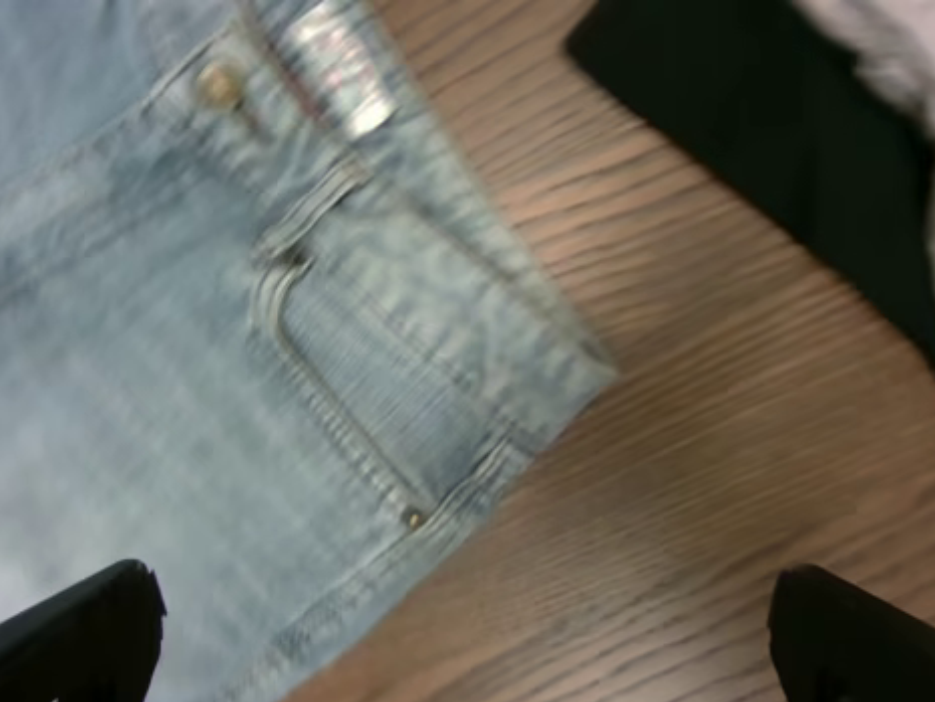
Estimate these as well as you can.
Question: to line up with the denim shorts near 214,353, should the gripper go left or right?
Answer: left

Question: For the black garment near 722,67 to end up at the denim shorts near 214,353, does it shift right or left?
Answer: left

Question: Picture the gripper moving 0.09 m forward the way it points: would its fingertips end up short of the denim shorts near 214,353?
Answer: yes

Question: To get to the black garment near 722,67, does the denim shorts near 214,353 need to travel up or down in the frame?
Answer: up

